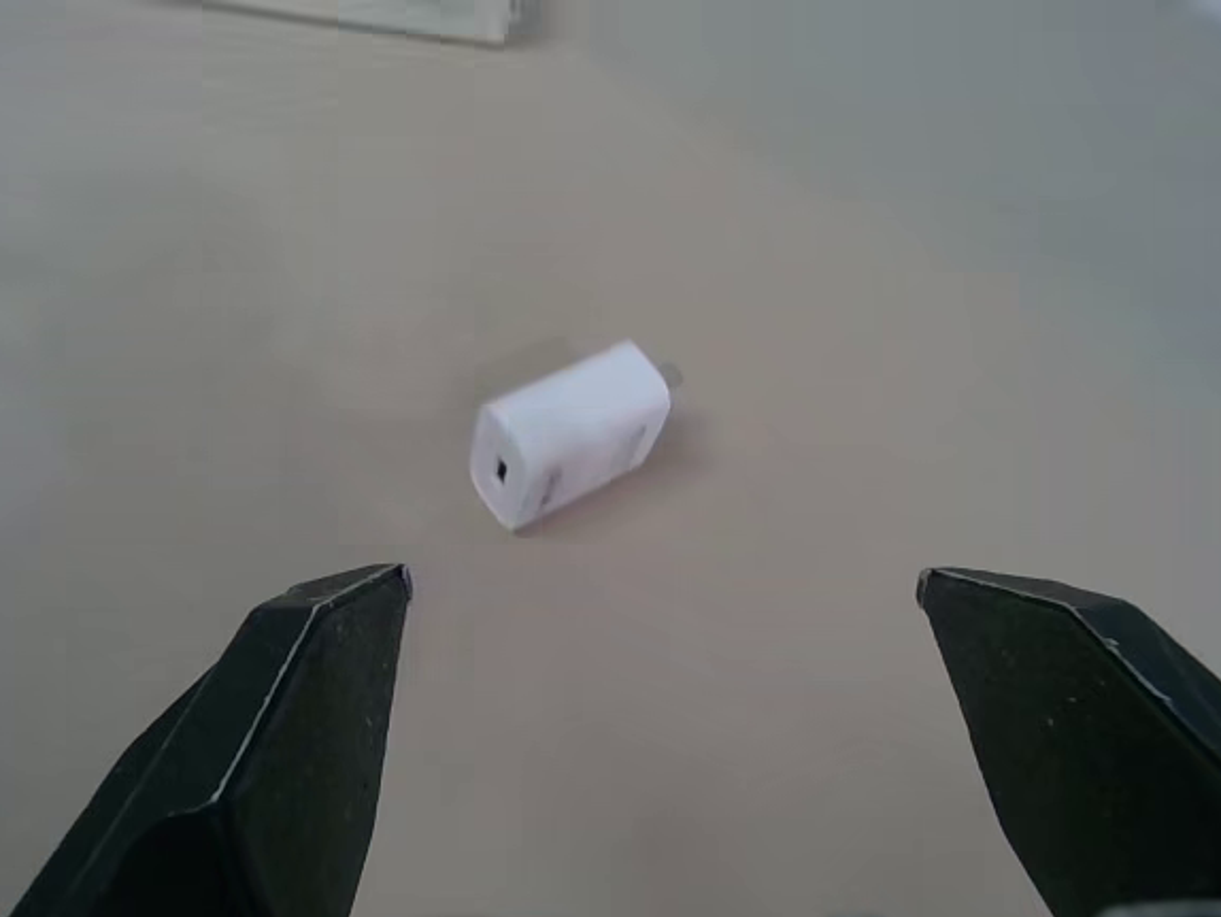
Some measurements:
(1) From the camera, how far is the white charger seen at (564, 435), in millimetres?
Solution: 214
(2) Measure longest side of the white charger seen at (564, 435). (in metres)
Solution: 0.060
